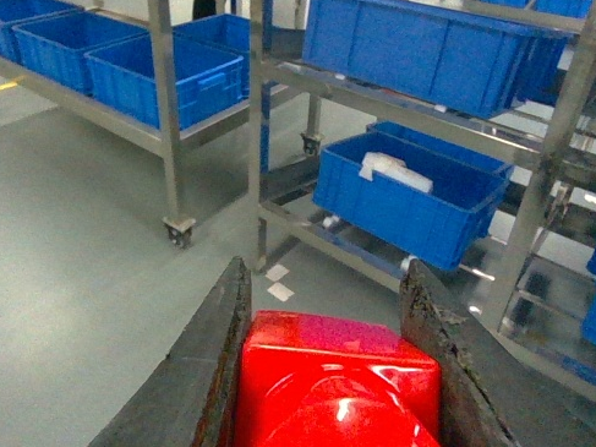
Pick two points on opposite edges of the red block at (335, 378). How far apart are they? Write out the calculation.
Physical span ≈ 3.1 cm
Endpoints: (240, 378), (439, 378)
Span in pixels = 439 − 240 = 199 px
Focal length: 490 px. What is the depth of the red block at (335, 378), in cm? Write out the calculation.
Depth = focal length × physical span / span in pixels = 490 × 3.1 / 199 = 7.6 cm
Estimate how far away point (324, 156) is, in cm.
131.6
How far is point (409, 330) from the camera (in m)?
0.086
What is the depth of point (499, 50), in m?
0.861
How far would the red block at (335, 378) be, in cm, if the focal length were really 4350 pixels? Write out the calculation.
Depth = focal length × physical span / span in pixels = 4350 × 3.1 / 199 = 67.8 cm
